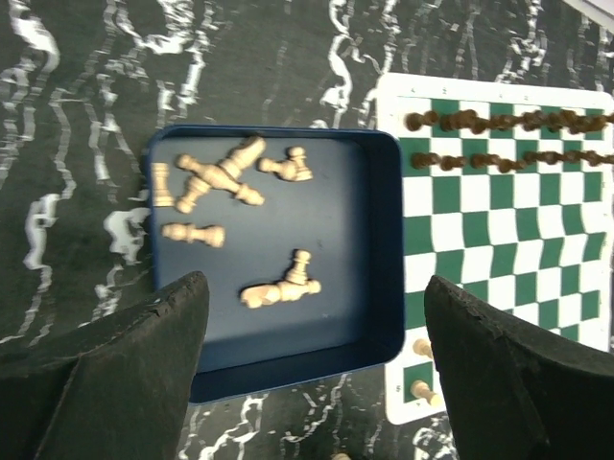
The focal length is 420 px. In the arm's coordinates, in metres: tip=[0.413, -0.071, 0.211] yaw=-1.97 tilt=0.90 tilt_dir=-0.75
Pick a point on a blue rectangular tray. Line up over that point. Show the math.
Blue rectangular tray: at (285, 344)
Spot straight below the gripper: (222, 246)
Gap right in the image ≈ 0.055 m
Gap up in the image ≈ -0.086 m
Image right, in the arm's axes = (cos(yaw), sin(yaw)) = (cos(-1.97), sin(-1.97)) = (-0.389, -0.921)
Image up, in the arm's axes = (-sin(yaw), cos(yaw)) = (0.921, -0.389)
Move = gap right · image right + gap up · image up = 0.055 · (-0.389, -0.921) + (-0.086) · (0.921, -0.389) = (-0.101, -0.017) m
Target = tip + move = (0.413, -0.071) + (-0.101, -0.017) = (0.312, -0.088) m
Distance to move = √((-0.101)² + (-0.017)²) = 0.102 m
Already lined up (within 0.02 m)? 0.102 ≥ 0.02, so no
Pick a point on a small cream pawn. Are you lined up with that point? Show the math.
Small cream pawn: at (420, 390)
Spot straight below the gripper: (222, 246)
Gap right in the image ≈ 0.190 m
Gap up in the image ≈ -0.146 m
Image right, in the arm's axes = (cos(yaw), sin(yaw)) = (cos(-1.97), sin(-1.97)) = (-0.389, -0.921)
Image up, in the arm's axes = (-sin(yaw), cos(yaw)) = (0.921, -0.389)
Move = gap right · image right + gap up · image up = 0.190 · (-0.389, -0.921) + (-0.146) · (0.921, -0.389) = (-0.208, -0.118) m
Target = tip + move = (0.413, -0.071) + (-0.208, -0.118) = (0.205, -0.189) m
Distance to move = √((-0.208)² + (-0.118)²) = 0.239 m
Lined up (within 0.02 m)? 0.239 ≥ 0.02, so no
